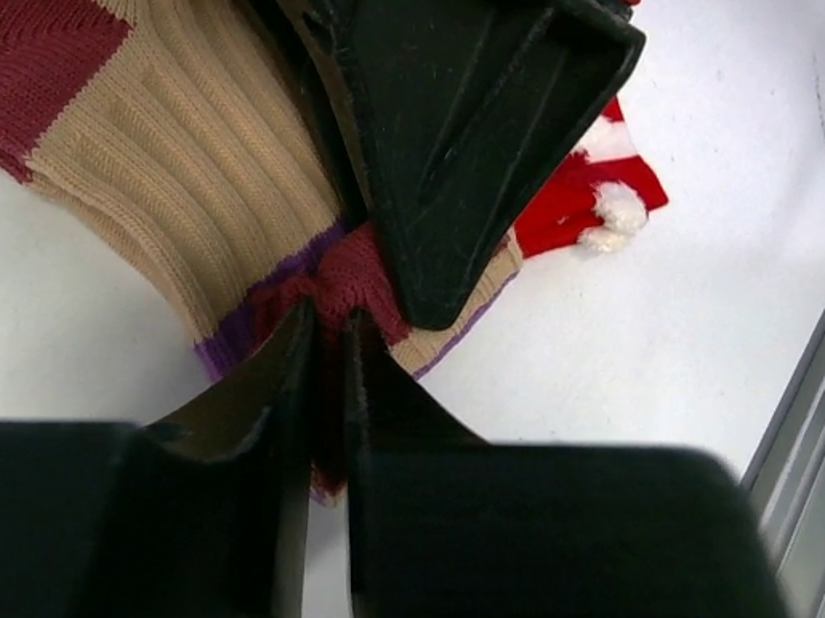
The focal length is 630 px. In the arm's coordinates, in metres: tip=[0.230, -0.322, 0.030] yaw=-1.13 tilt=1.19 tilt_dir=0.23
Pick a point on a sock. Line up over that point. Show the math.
Sock: pixel (598, 197)
Going straight down, the gripper lands at: (334, 320)
Offset right in the picture ~ 0.091 m
Offset up in the picture ~ 0.045 m
Picture right, in the arm's axes = (cos(yaw), sin(yaw)) = (cos(-1.13), sin(-1.13)) = (0.427, -0.904)
Picture up, in the arm's axes = (-sin(yaw), cos(yaw)) = (0.904, 0.427)
Move = offset right * picture right + offset up * picture up = 0.091 * (0.427, -0.904) + 0.045 * (0.904, 0.427) = (0.080, -0.063) m
Goal = tip + move = (0.230, -0.322) + (0.080, -0.063) = (0.310, -0.385) m
Length of the move = sqrt(0.080**2 + (-0.063)**2) = 0.102 m
Lined up before the move (within 0.02 m)? 0.102 >= 0.02, so no
